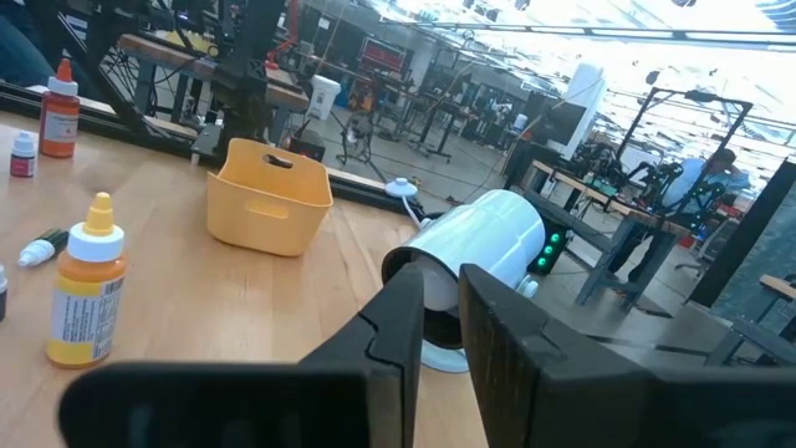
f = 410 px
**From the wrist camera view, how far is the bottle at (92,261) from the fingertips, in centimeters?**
approx 22.4cm

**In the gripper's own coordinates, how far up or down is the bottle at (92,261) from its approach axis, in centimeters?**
down 4.8cm

